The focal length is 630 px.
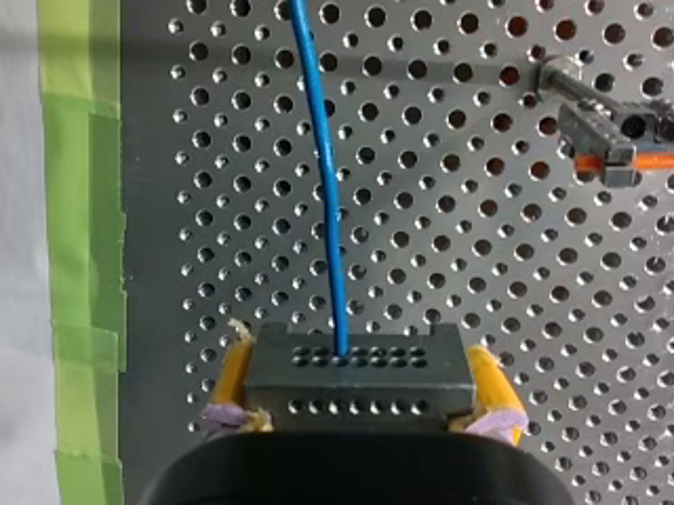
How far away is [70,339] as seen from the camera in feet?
1.201

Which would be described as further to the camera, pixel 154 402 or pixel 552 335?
pixel 154 402

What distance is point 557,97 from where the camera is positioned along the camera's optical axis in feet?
0.914

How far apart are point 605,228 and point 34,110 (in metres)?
0.283

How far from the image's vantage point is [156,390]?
1.211 feet

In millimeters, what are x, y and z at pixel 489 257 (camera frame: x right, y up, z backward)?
(75, -3, -309)

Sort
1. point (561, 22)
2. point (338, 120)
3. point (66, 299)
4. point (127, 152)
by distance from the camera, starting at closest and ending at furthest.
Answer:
point (561, 22) < point (338, 120) < point (127, 152) < point (66, 299)

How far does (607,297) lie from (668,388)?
6.0 cm

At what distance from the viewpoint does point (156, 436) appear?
0.381m

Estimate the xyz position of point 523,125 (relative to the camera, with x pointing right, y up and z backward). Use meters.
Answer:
(0.084, 0.057, -0.286)

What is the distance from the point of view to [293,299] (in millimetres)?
334

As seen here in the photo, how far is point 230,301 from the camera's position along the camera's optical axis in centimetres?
34.0

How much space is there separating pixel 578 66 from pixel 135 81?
0.201 m

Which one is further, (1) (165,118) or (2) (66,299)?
(2) (66,299)

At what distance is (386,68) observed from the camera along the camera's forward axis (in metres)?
0.286

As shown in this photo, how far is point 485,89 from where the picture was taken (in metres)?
0.282

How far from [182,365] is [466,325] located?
0.161 meters
